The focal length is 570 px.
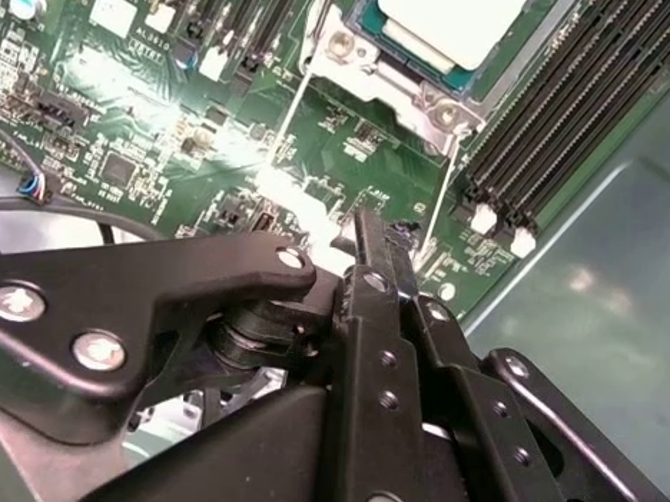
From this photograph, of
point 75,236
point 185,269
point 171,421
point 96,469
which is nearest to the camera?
point 96,469

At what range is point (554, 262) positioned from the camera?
0.231 metres

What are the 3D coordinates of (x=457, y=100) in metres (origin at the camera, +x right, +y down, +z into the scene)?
(0.045, -0.055, 0.210)

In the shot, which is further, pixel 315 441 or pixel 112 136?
pixel 112 136

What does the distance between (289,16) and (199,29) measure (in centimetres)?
3.2

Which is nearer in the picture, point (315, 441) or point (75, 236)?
point (315, 441)

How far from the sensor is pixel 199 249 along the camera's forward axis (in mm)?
100

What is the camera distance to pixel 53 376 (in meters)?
0.062

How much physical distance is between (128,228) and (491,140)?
148 millimetres

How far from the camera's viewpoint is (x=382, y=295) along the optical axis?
0.390 ft

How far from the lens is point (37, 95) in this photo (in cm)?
20.9

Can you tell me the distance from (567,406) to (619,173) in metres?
0.141

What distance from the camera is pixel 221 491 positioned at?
62 millimetres

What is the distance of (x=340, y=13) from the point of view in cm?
19.7

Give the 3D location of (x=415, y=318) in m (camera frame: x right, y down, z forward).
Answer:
(0.018, 0.015, 0.124)

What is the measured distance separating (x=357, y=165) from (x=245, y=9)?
6.9cm

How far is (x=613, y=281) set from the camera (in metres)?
0.198
